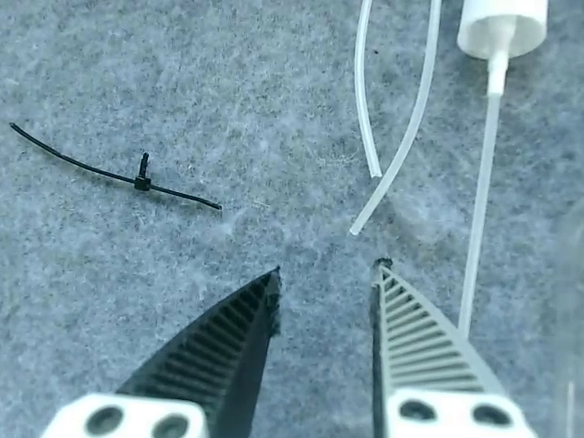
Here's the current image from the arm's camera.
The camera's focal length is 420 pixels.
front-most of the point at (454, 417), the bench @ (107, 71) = the point at (454, 417)
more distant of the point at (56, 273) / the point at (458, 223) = the point at (56, 273)
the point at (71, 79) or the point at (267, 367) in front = the point at (267, 367)
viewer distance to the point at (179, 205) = 157 millimetres
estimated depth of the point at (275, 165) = 148 millimetres
